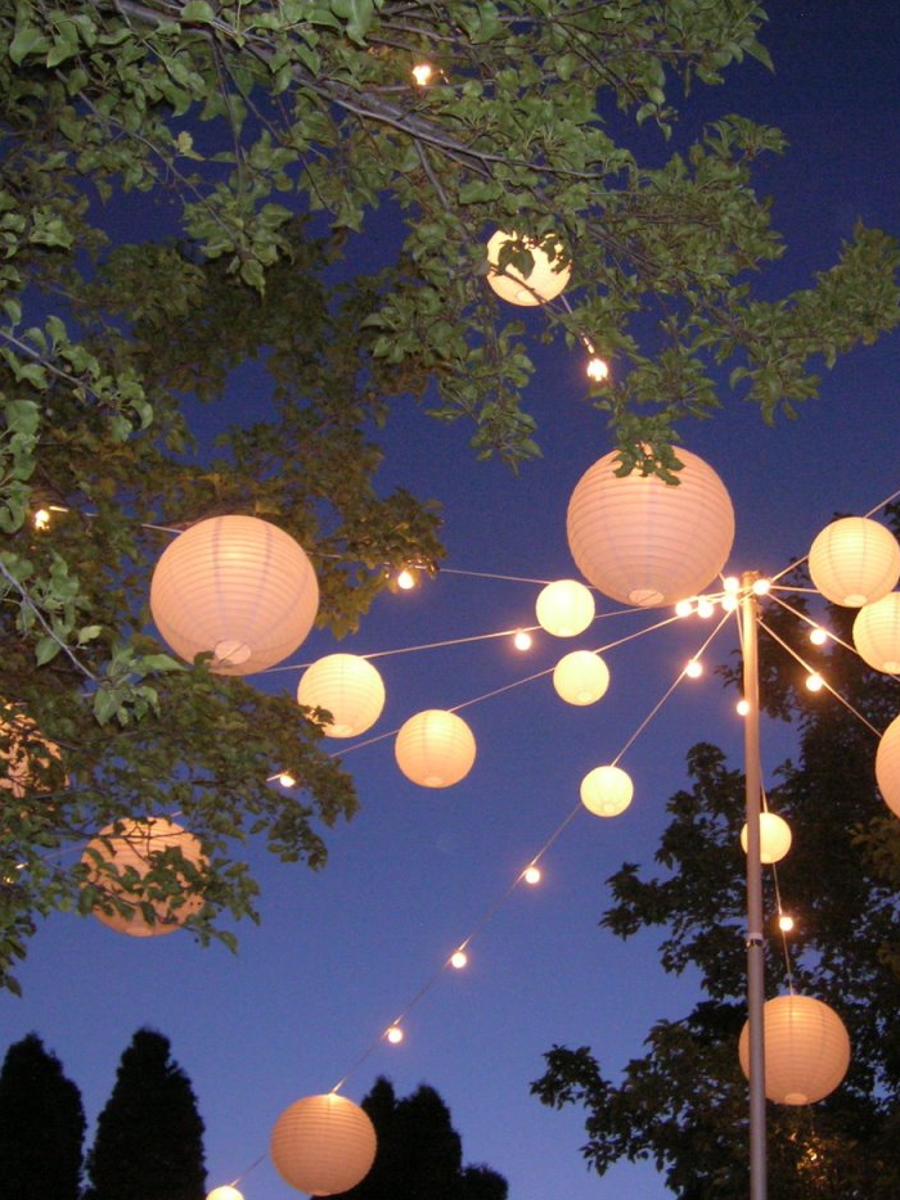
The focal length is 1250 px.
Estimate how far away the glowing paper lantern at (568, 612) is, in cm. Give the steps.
Edges: (534, 609), (595, 609)
Physical size ~ 31.4 cm
Size in the image = 595 - 534 = 61 px
Distance from the camera = focal length * physical size / size in the image = 1250 * 31.4 / 61 = 643.4 cm
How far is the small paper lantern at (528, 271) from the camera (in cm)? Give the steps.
Edges: (486, 271), (570, 270)
Physical size ~ 25.2 cm
Size in the image = sqrt((570 - 486)**2 + (271 - 270)**2) = 84 px
Distance from the camera = focal length * physical size / size in the image = 1250 * 25.2 / 84 = 375.0 cm
